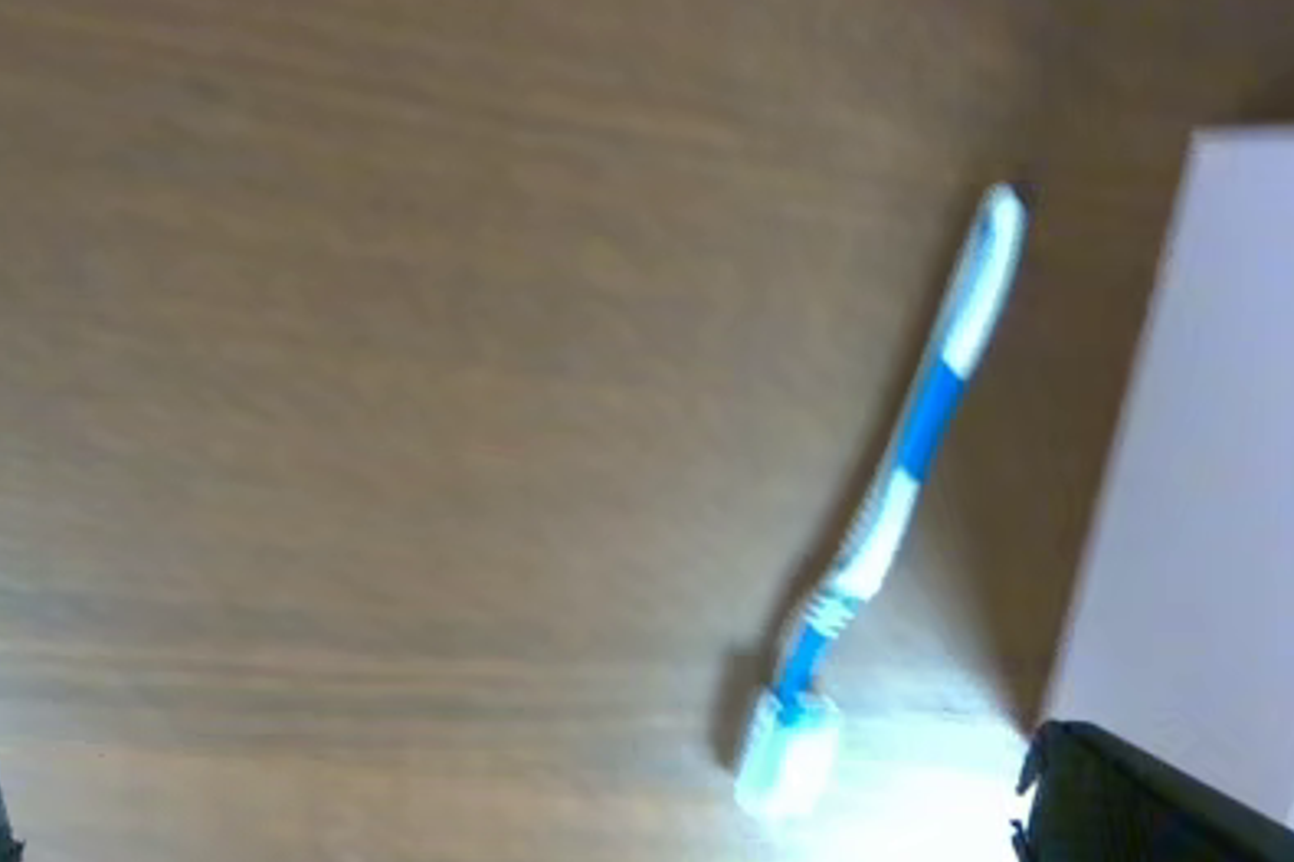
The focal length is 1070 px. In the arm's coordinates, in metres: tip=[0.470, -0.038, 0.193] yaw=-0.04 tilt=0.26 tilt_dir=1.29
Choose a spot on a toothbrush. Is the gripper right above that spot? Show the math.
Toothbrush: pixel (797, 722)
Spot straight below the gripper: (477, 386)
Gap right in the image: about 0.094 m
Gap up in the image: about -0.099 m
Image right, in the arm's axes = (cos(yaw), sin(yaw)) = (cos(-0.04), sin(-0.04)) = (0.999, -0.040)
Image up, in the arm's axes = (-sin(yaw), cos(yaw)) = (0.040, 0.999)
Move = gap right * image right + gap up * image up = 0.094 * (0.999, -0.040) + (-0.099) * (0.040, 0.999) = (0.090, -0.103) m
Goal = tip + move = (0.470, -0.038) + (0.090, -0.103) = (0.560, -0.141) m
Length of the move = sqrt(0.090^2 + (-0.103)^2) = 0.137 m
Lined up (within 0.02 m)? 0.137 >= 0.02, so no
